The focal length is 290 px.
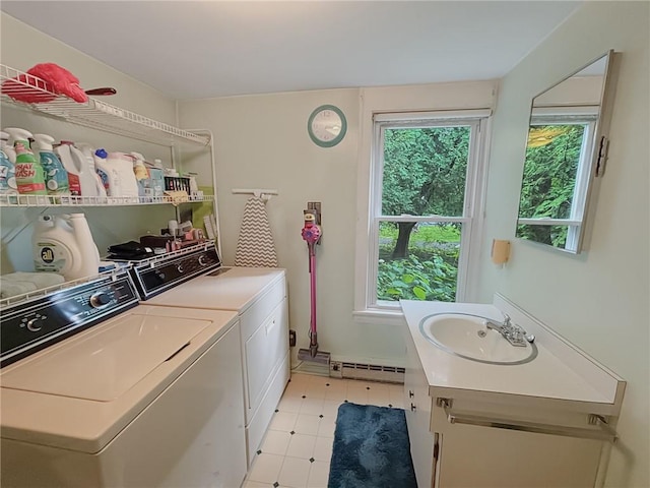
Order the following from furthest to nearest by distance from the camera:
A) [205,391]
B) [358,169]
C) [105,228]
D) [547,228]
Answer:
1. [358,169]
2. [105,228]
3. [547,228]
4. [205,391]

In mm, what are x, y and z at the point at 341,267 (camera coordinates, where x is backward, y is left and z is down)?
(-2164, -126, 179)

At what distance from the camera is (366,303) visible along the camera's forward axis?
219cm

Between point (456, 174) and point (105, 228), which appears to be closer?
point (105, 228)

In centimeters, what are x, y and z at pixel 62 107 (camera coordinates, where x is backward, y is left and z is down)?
(-117, 107, -56)

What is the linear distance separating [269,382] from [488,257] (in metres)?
1.61

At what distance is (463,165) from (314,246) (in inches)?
47.1

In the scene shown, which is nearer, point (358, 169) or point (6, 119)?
point (6, 119)

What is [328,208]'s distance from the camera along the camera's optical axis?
2.11 meters

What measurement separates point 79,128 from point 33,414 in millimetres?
1373

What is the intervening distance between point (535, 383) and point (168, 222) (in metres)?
2.25

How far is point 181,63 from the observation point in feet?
5.17

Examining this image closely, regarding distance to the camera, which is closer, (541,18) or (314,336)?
(541,18)

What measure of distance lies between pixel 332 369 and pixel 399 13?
226 centimetres

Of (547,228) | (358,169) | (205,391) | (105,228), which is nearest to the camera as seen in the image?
(205,391)

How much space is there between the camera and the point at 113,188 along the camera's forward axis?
1314mm

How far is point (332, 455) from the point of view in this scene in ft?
5.29

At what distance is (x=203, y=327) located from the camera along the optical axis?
1159 mm

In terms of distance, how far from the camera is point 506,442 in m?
1.06

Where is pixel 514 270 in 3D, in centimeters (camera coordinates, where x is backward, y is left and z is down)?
(-155, -102, 14)

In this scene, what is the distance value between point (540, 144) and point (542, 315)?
0.79 m

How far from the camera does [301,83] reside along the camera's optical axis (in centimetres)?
188

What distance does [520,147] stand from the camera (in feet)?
5.00
